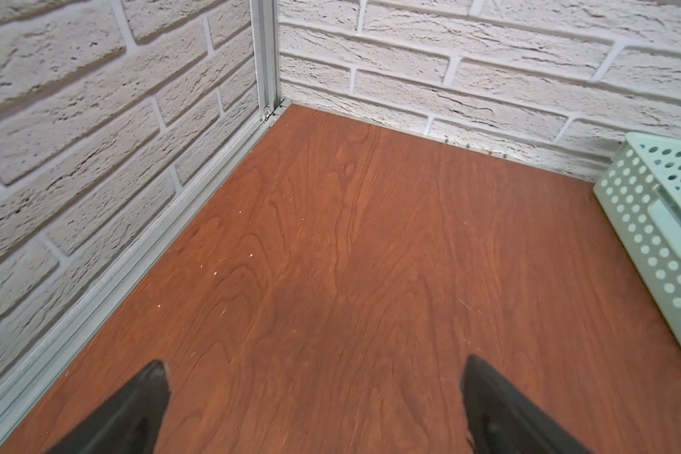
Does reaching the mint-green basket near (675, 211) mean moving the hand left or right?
right
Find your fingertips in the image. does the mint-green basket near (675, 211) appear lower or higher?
higher
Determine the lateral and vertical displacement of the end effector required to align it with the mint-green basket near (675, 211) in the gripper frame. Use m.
0.356 to the right; 0.061 down
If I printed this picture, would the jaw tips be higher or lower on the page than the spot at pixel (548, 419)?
higher
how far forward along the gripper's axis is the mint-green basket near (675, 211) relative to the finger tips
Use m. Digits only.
0.198
